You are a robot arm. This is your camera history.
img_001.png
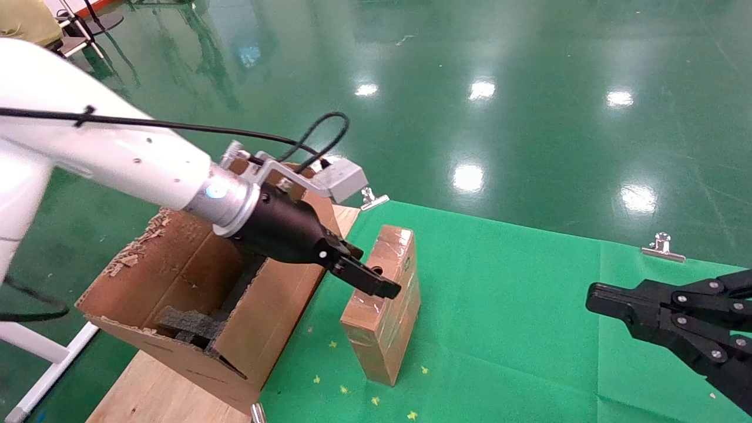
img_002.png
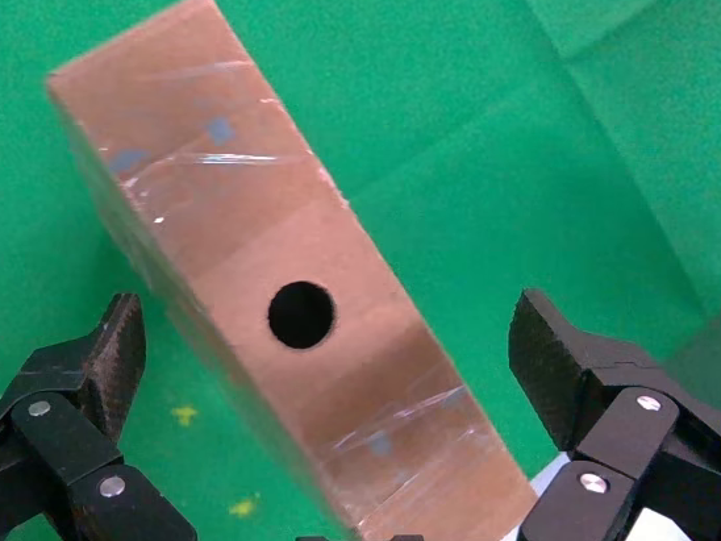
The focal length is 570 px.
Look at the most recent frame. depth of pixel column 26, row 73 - 33.3 centimeters
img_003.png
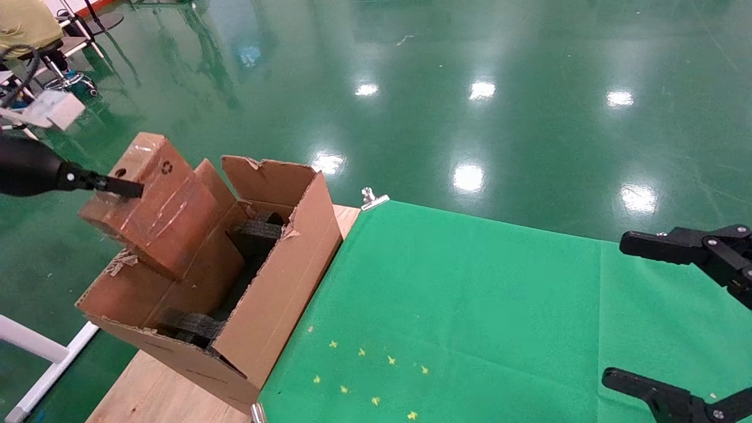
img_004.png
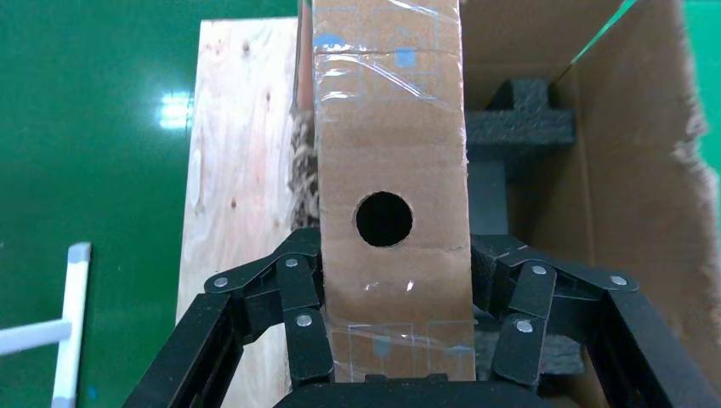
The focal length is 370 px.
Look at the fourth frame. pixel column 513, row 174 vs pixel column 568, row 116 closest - Pixel column 568, row 116
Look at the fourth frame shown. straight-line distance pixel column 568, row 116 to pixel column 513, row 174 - 10.7 centimeters
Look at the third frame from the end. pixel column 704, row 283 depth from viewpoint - 56.6 centimeters
